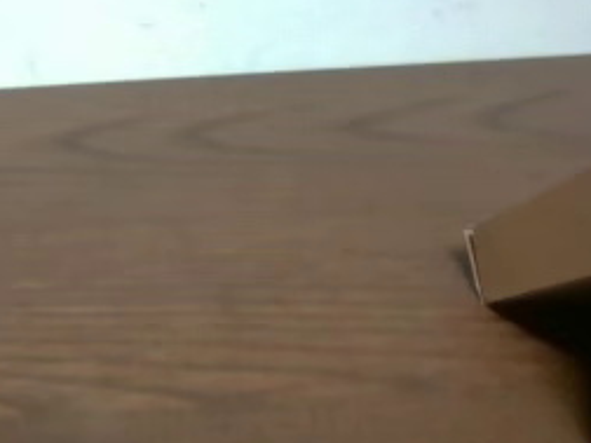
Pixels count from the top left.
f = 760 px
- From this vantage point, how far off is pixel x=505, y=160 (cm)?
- The camera is separated from pixel x=505, y=160 by 51.8 centimetres.
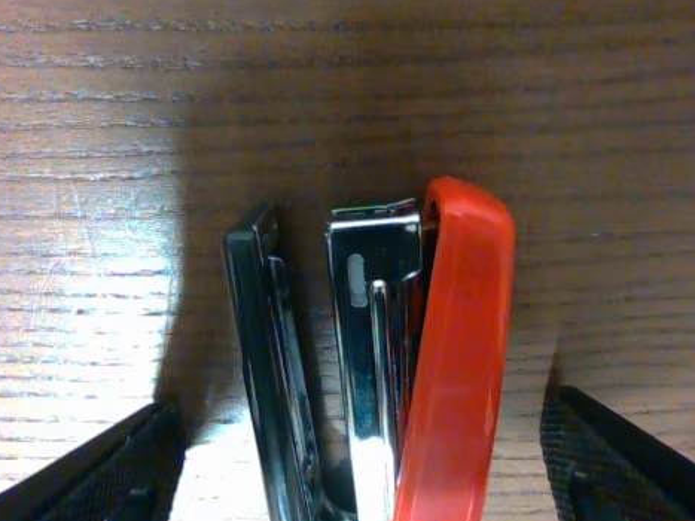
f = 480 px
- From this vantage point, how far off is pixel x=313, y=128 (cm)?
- The camera is separated from pixel x=313, y=128 by 7.9 centimetres.
